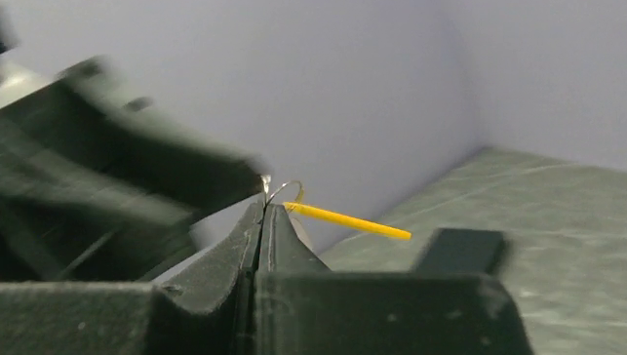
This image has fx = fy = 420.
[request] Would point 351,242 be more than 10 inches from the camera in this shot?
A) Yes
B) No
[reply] A
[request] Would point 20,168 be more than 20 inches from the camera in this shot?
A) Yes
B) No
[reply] B
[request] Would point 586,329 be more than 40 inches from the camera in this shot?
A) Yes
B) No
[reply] B
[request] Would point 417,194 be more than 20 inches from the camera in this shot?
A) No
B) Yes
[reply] B
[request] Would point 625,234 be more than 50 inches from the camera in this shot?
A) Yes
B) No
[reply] B
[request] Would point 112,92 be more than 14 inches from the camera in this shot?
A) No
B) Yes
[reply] A
